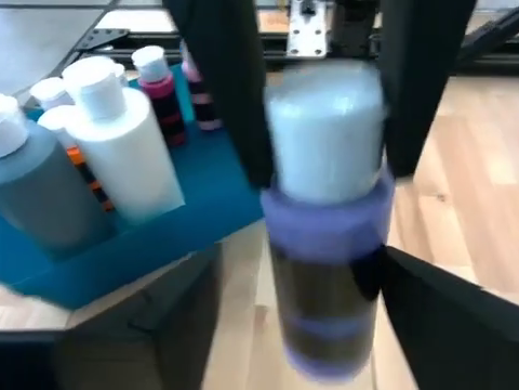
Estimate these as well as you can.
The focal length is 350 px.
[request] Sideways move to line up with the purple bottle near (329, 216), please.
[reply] 3 millimeters right.
